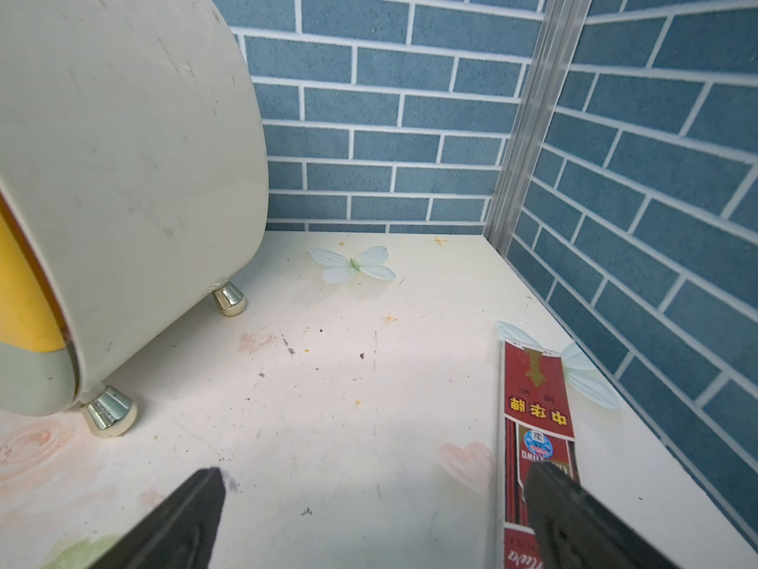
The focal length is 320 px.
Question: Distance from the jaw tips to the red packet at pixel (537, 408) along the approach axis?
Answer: roughly 12.1 centimeters

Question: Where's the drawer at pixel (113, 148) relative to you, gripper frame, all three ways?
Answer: left 11.2 centimeters, up 7.9 centimeters, forward 8.8 centimeters

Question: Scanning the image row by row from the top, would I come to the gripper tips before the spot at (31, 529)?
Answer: yes

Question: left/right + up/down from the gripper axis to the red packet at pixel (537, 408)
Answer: right 13.0 centimeters, down 9.4 centimeters

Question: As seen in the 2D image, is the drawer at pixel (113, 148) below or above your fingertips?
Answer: above

